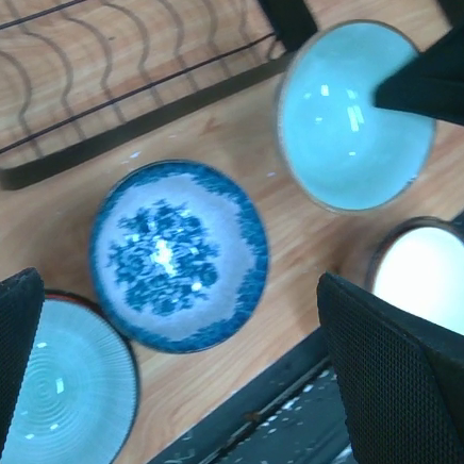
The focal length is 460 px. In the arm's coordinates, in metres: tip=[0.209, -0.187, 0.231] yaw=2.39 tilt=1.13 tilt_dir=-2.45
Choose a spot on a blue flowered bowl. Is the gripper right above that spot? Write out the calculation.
Blue flowered bowl: pixel (180, 251)
Where the gripper would land: (118, 302)
Offset right in the image ≈ 0.044 m
Offset up in the image ≈ 0.039 m
Image right, in the arm's axes = (cos(yaw), sin(yaw)) = (cos(2.39), sin(2.39)) = (-0.731, 0.683)
Image up, in the arm's axes = (-sin(yaw), cos(yaw)) = (-0.683, -0.731)
Move = offset right × image right + offset up × image up = 0.044 × (-0.731, 0.683) + 0.039 × (-0.683, -0.731) = (-0.059, 0.002) m
New position = tip + move = (0.209, -0.187) + (-0.059, 0.002) = (0.150, -0.185) m
Length of the move = √((-0.059)² + 0.002²) = 0.059 m
Lined up (within 0.02 m)? 0.059 ≥ 0.02, so no
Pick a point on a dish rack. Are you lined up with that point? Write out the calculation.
Dish rack: pixel (88, 47)
Where the gripper would land: (118, 302)
Offset right in the image ≈ -0.029 m
Offset up in the image ≈ 0.217 m
Image right, in the arm's axes = (cos(yaw), sin(yaw)) = (cos(2.39), sin(2.39)) = (-0.731, 0.683)
Image up, in the arm's axes = (-sin(yaw), cos(yaw)) = (-0.683, -0.731)
Move = offset right × image right + offset up × image up = -0.029 × (-0.731, 0.683) + 0.217 × (-0.683, -0.731) = (-0.127, -0.178) m
New position = tip + move = (0.209, -0.187) + (-0.127, -0.178) = (0.082, -0.365) m
Length of the move = √((-0.127)² + (-0.178)²) = 0.219 m
Lined up (within 0.02 m)? 0.219 ≥ 0.02, so no
